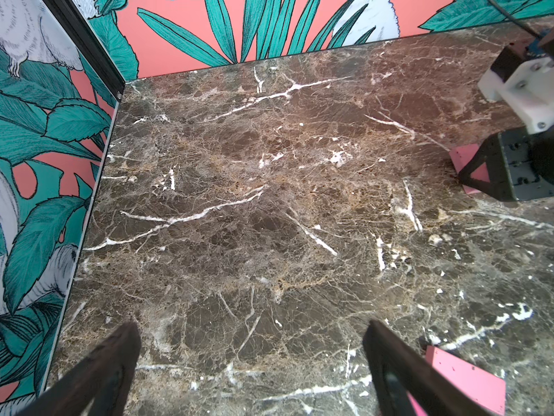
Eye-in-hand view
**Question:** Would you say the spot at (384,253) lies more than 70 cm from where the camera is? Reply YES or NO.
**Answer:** NO.

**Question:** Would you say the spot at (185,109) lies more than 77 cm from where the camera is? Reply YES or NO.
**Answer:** NO.

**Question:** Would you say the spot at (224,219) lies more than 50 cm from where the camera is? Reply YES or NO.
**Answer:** NO.

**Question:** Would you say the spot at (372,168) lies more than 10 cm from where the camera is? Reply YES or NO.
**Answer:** YES.

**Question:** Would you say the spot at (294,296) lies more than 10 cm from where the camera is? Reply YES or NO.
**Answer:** YES.

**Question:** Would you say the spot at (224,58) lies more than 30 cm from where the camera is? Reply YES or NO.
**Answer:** YES.

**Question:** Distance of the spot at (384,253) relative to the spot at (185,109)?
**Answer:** Roughly 40 cm.

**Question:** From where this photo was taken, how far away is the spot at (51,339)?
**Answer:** Roughly 31 cm.

